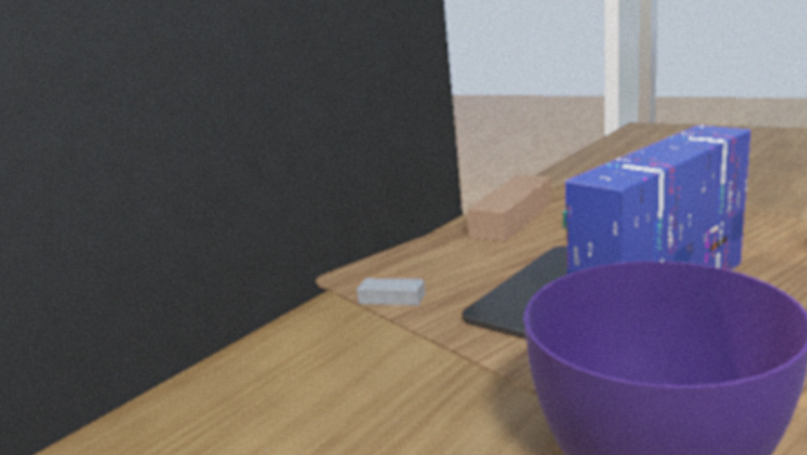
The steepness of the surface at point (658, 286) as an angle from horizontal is 87 degrees.
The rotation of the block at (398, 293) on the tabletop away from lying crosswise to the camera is 17 degrees.
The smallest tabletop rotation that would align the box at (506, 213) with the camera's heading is 35 degrees.
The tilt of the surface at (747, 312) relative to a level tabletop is 85 degrees.
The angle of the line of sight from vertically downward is 71 degrees.
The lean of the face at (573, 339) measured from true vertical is 12 degrees.
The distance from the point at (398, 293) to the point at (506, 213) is 15.3 centimeters.
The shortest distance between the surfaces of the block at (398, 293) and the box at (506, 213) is 12.3 centimeters.
